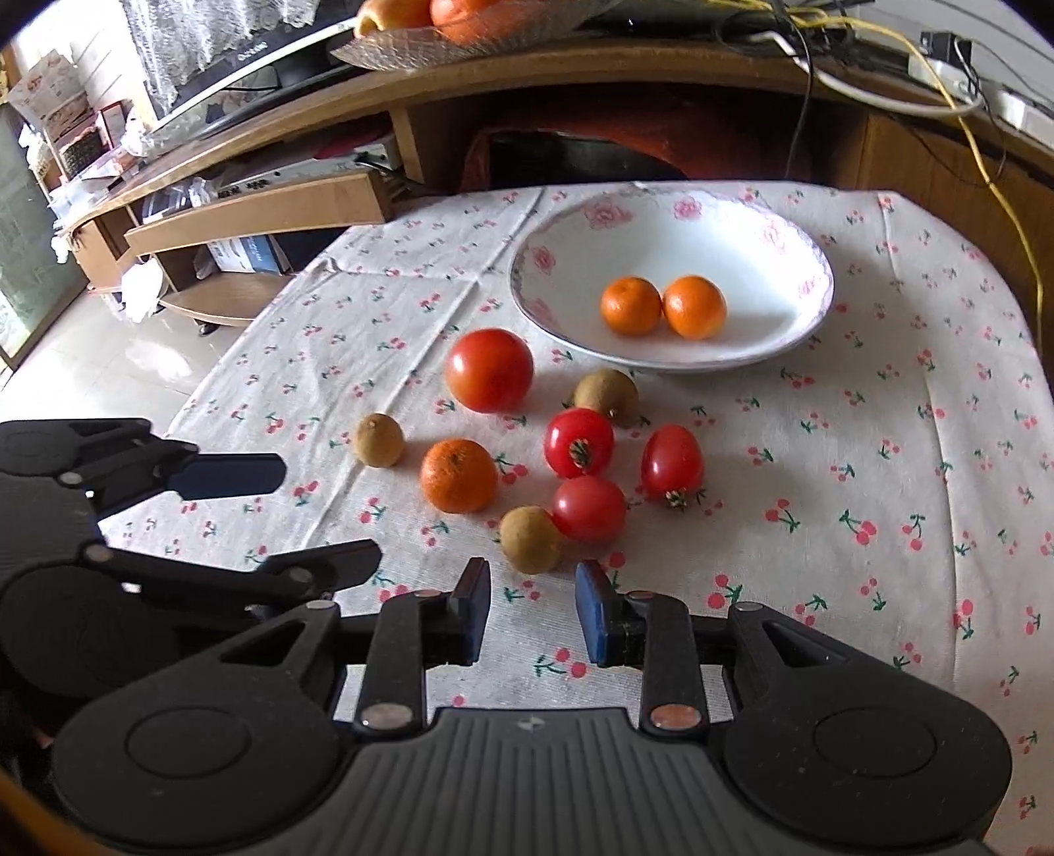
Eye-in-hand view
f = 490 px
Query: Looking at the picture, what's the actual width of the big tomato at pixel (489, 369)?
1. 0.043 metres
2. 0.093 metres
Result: 1
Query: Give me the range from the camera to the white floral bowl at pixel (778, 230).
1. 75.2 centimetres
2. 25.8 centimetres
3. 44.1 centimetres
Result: 2
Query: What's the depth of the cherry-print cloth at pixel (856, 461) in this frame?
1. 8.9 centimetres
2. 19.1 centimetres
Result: 2
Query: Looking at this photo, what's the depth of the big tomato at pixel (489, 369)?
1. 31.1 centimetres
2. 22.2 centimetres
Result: 2
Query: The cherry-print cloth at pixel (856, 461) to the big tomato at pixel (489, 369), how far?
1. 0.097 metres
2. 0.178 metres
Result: 2
